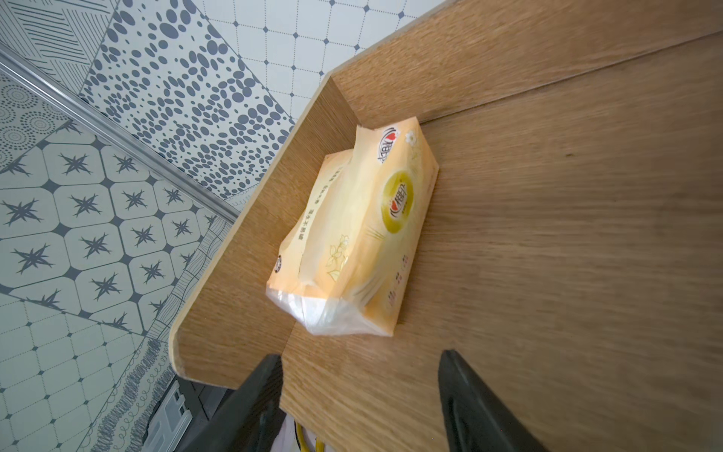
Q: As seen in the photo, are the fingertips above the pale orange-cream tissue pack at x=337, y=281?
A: no
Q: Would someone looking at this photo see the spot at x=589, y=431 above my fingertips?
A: no
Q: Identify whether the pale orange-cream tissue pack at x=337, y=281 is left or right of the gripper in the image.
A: left
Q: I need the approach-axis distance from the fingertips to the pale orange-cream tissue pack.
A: 4.7 cm
